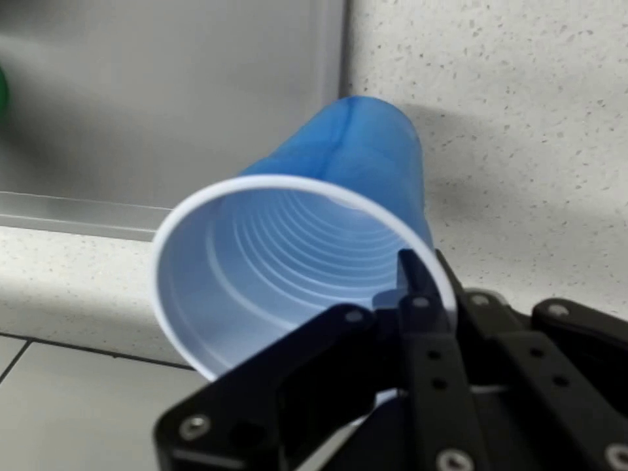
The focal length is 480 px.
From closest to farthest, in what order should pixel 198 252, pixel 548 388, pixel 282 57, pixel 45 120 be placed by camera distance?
pixel 548 388 < pixel 198 252 < pixel 282 57 < pixel 45 120

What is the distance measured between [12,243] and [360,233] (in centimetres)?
31.1

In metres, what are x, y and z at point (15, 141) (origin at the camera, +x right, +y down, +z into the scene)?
(-0.198, -0.063, 0.326)

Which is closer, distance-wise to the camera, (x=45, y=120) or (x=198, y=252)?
(x=198, y=252)

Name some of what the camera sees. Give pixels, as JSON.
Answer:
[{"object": "blue cup", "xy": [370, 140]}]

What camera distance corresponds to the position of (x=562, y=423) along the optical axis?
0.075m

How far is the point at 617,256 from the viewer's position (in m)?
0.314

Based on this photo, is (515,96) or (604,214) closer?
(515,96)

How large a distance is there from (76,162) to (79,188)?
0.071 feet

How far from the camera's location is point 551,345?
3.81 inches

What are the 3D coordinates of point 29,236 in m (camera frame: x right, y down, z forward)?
(-0.222, 0.001, 0.385)

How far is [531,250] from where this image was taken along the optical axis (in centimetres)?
32.2

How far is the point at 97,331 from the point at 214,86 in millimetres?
283

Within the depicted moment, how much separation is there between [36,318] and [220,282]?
1.158 ft

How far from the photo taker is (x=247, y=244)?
0.194 m

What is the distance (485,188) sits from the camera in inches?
11.73

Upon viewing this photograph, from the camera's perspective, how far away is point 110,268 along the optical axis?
395mm

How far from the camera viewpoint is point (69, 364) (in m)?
0.455
